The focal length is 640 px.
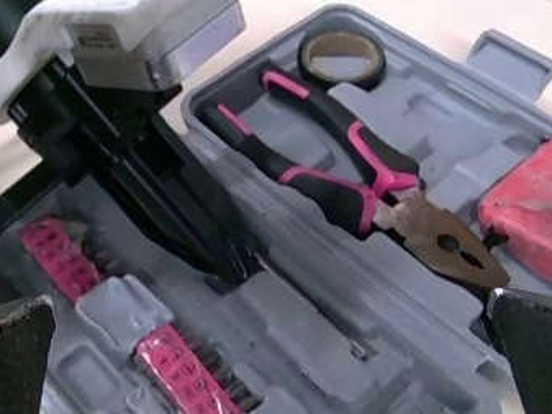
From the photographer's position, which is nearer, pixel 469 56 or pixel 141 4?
pixel 141 4

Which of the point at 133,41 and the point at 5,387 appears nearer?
the point at 5,387

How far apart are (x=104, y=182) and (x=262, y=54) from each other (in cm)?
13.0

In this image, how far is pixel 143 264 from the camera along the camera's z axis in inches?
10.54

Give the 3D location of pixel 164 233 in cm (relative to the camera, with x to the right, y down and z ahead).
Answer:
(-4.5, 1.0, 25.1)

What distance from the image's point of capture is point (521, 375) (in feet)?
0.31

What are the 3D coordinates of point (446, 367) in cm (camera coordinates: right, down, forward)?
(6.0, 5.7, 23.0)

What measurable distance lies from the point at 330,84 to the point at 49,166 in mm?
160

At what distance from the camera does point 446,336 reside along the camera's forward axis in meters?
0.24

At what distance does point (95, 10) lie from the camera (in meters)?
0.17

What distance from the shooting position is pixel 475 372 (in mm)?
229

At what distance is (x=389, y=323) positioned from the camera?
24.2 cm

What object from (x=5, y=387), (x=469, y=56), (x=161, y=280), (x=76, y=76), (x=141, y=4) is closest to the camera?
(x=5, y=387)

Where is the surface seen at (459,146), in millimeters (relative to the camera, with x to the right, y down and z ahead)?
(84, -27, 309)

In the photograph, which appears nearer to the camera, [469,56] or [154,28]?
[154,28]

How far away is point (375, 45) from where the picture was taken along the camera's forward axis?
13.90 inches

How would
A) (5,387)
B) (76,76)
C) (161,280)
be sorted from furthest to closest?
(161,280), (76,76), (5,387)

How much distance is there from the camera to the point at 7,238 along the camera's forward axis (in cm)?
27.0

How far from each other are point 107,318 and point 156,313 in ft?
0.06

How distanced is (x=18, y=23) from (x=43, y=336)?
0.16 metres

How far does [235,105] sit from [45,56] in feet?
0.45

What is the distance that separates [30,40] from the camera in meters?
0.20

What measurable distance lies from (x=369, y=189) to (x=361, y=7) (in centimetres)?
15.4
